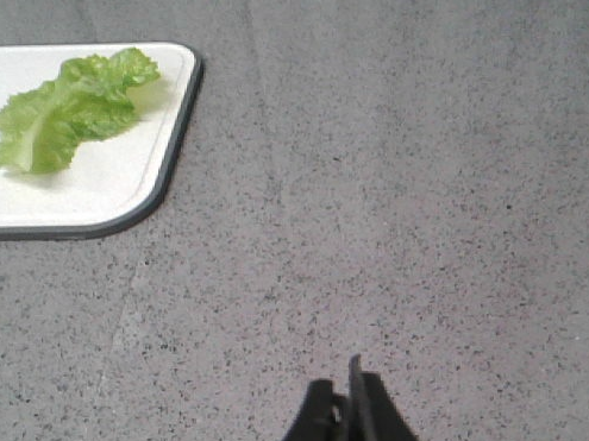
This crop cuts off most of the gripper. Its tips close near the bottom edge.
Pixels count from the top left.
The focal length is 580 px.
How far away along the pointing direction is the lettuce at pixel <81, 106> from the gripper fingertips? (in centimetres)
35.4
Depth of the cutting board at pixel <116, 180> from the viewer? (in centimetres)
40.6
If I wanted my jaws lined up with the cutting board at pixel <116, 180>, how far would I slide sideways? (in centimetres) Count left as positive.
15.7
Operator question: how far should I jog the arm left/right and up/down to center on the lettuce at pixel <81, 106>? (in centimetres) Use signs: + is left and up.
19.5, 2.5
